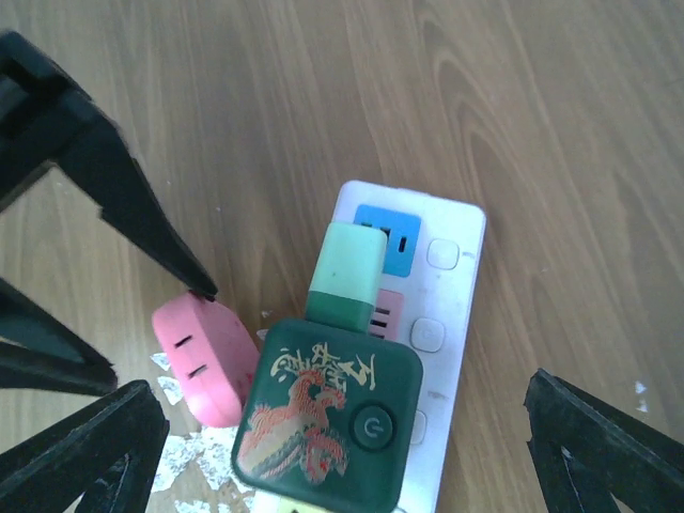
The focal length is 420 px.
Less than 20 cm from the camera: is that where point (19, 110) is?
Yes.
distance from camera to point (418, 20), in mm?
291 mm.
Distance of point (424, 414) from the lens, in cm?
18.9 cm.
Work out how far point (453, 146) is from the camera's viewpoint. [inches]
10.3 in.
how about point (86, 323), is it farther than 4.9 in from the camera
Yes.
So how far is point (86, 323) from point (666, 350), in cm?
32.3 cm.
